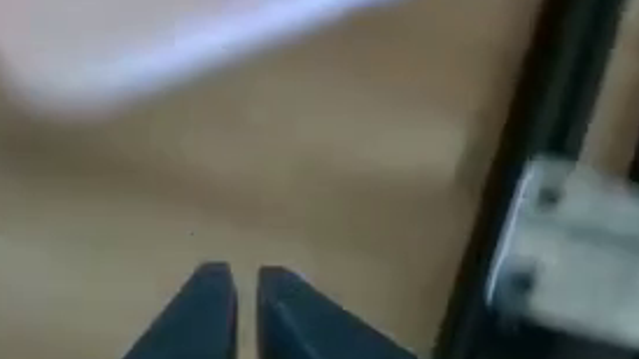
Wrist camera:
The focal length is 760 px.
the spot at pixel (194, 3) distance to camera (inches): 9.4
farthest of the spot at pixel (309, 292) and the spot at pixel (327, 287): spot at pixel (327, 287)
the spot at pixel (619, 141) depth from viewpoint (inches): 12.5
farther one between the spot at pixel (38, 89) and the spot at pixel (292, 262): spot at pixel (292, 262)
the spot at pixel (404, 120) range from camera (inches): 11.5
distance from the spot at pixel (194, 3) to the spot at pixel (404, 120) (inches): 3.7
